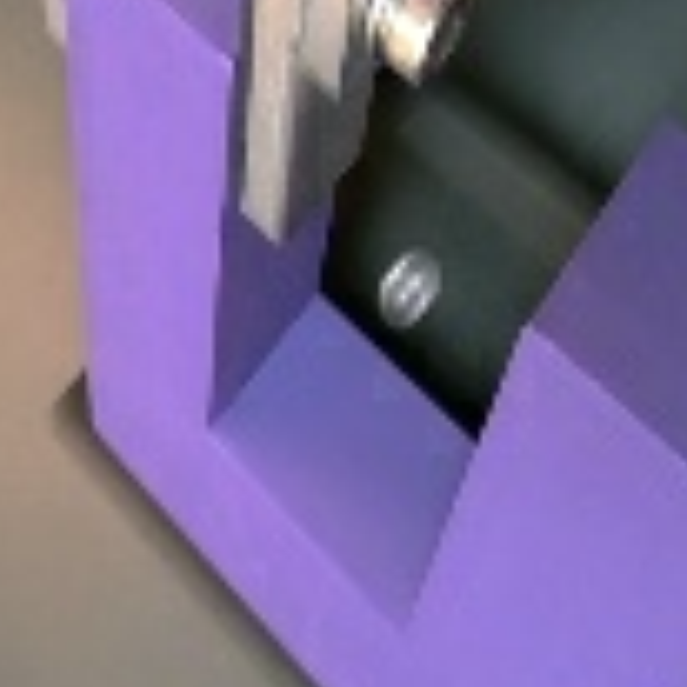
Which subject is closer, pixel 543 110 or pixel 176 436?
pixel 176 436

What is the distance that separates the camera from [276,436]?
0.587 feet

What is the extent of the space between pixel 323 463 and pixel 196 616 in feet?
0.28

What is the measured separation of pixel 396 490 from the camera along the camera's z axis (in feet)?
0.58

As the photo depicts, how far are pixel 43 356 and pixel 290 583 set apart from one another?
105 mm

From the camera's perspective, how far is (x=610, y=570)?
4.93 inches

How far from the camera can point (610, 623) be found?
130 mm

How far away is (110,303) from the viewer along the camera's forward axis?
0.580ft

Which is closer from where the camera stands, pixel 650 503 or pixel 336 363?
pixel 650 503

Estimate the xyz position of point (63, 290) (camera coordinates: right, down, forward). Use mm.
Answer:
(-70, -10, 254)

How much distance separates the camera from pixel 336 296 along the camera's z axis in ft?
0.72

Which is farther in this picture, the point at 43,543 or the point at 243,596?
the point at 43,543

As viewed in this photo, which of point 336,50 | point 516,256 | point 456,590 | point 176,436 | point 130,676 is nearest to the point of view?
point 336,50

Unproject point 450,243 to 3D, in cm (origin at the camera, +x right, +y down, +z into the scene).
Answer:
(2.0, -1.5, 21.1)

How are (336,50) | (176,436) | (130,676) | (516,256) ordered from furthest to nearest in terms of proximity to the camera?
(130,676), (516,256), (176,436), (336,50)

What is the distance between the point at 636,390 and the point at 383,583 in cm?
6.7

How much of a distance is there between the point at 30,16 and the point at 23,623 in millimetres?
120

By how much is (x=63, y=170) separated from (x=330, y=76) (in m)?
0.15

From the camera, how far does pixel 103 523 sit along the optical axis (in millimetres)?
257

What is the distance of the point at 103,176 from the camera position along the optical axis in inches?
6.23

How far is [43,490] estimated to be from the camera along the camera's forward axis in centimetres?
26.3

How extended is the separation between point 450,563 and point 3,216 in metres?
0.16

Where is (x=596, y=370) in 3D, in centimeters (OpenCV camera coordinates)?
(2.5, 0.2, 11.3)
